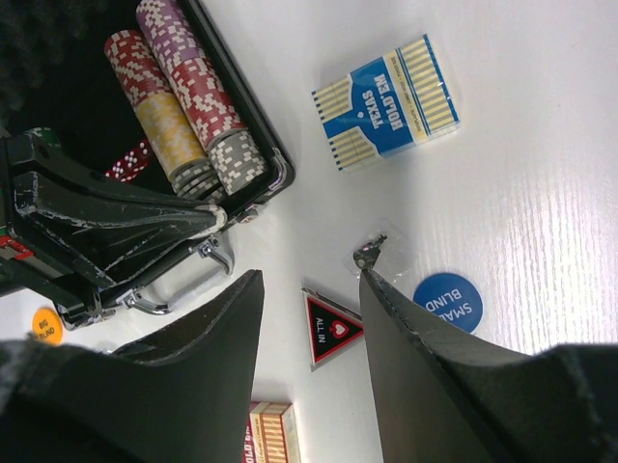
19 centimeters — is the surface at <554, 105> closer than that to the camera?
No
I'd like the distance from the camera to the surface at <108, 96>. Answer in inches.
14.5 inches from the camera.
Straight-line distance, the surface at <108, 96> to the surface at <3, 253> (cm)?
About 25.3 centimeters apart.
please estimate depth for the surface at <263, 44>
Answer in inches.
About 12.6 inches from the camera.
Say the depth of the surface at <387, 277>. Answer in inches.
The surface at <387, 277> sits about 11.6 inches away.
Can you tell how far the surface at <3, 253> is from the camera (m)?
I'd say 0.170 meters.
